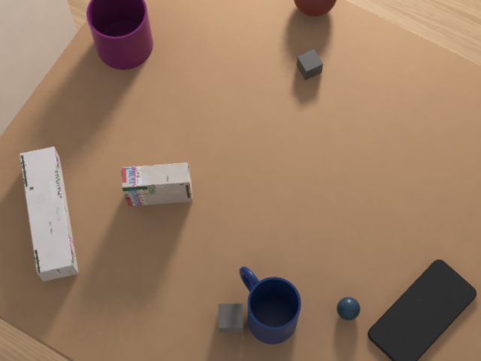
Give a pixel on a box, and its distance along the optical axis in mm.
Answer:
[48, 214], 1221 mm

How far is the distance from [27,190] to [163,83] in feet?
0.848

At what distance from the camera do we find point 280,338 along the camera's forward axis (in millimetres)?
1171

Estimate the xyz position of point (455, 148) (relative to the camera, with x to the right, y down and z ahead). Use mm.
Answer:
(308, -46, 1298)

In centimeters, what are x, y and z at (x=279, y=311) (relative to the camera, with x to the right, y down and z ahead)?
(5.3, 17.5, 121.0)

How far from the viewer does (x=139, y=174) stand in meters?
1.207

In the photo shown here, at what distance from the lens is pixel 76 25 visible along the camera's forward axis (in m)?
2.160

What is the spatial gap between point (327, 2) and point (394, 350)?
508 millimetres

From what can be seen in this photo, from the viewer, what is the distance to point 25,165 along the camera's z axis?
1.248 meters

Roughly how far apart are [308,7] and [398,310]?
0.459 meters

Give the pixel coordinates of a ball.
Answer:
[348,308]

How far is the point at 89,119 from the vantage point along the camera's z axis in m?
1.319

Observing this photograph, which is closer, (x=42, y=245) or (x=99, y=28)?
(x=42, y=245)

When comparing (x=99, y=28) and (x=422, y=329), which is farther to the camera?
(x=99, y=28)

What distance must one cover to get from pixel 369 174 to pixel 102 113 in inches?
15.53

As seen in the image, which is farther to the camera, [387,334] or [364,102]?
[364,102]

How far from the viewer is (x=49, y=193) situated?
4.043 feet

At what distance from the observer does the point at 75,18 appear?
2167mm

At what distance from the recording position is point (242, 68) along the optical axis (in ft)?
4.420
